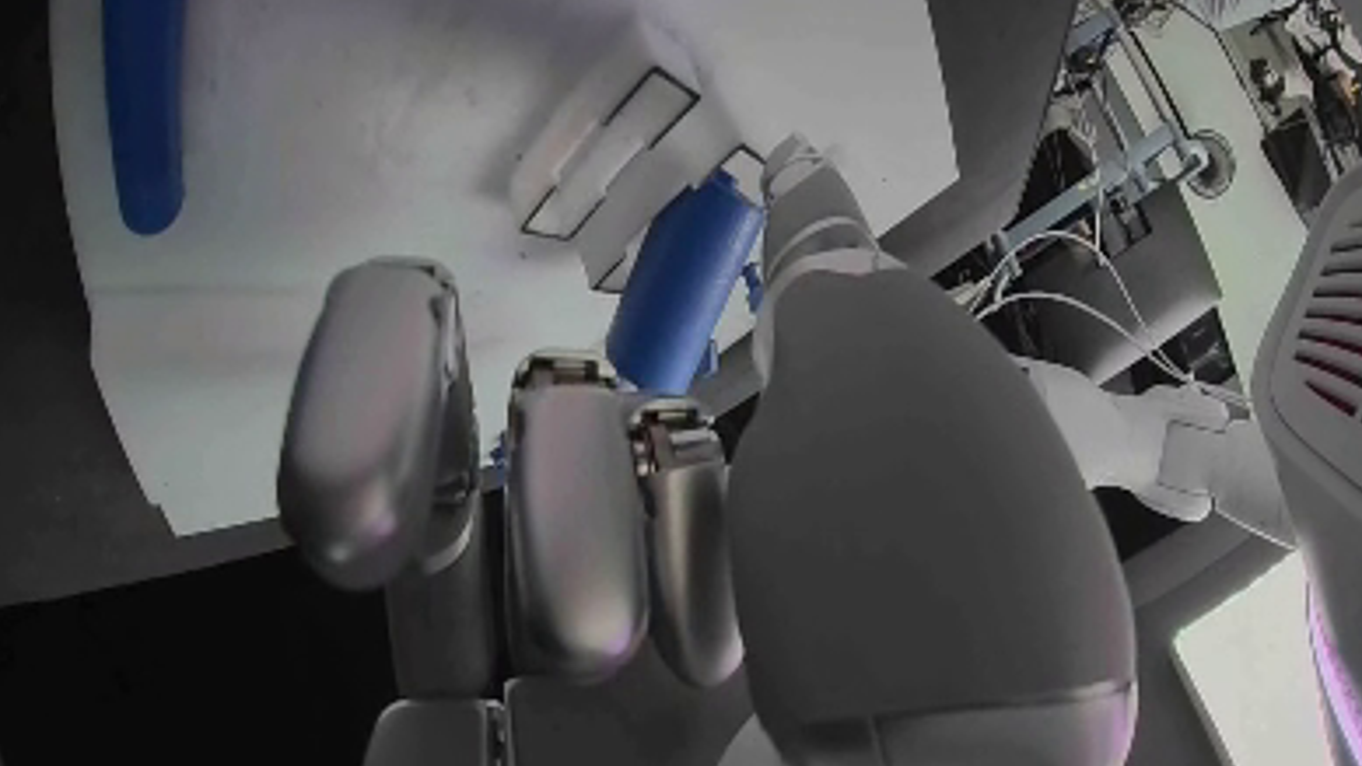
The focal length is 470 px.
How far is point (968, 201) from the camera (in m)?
0.400
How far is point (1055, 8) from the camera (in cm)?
18.0
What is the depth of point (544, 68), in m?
0.097
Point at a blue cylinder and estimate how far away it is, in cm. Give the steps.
Position in the image: (695, 250)
Edge pixels: (638, 261), (725, 299)
Size in the image = sqrt((725 - 638)**2 + (299 - 261)**2) = 95 px
True size ~ 2.7 cm
Distance from the camera = focal length * true size / size in the image = 470 * 2.7 / 95 = 13.4 cm
